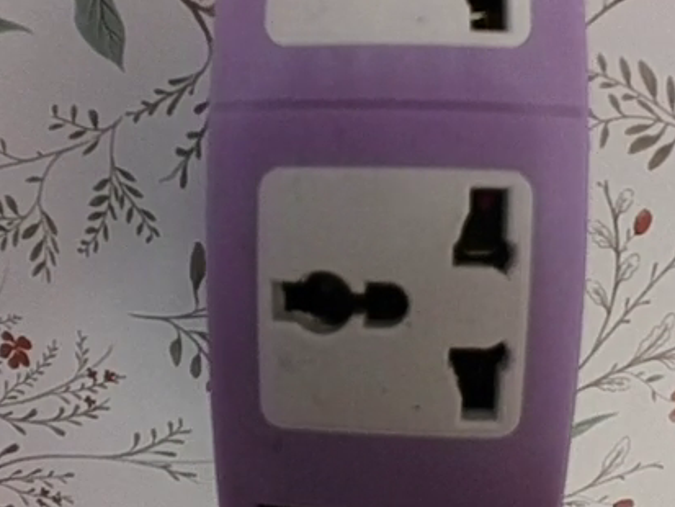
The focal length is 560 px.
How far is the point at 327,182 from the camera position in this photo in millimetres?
65

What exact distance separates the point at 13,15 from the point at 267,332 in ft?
0.523

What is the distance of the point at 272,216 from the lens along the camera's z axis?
0.066 m

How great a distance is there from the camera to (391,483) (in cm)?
6.7

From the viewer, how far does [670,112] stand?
14.3cm

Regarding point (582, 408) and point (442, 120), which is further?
point (582, 408)

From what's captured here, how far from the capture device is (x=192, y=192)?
0.158m

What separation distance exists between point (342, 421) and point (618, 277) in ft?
0.390

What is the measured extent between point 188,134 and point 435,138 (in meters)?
0.110

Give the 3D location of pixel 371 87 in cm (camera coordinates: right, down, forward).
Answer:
(0.4, -1.9, 6.3)

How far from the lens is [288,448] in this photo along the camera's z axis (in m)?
0.069

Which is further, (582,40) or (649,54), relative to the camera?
(649,54)

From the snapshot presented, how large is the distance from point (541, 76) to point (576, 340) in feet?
0.106

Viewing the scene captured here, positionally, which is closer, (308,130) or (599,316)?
(308,130)

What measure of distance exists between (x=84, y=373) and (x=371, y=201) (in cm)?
14.5

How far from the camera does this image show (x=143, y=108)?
0.155 metres

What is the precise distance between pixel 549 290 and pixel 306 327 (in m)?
0.029

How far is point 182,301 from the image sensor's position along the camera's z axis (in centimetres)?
16.3

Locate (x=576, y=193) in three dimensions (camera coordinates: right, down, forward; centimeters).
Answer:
(2.8, -0.7, 6.1)

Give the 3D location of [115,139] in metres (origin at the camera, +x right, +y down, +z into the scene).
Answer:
(-0.067, -0.034, 0.157)

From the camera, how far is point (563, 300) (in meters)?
0.063
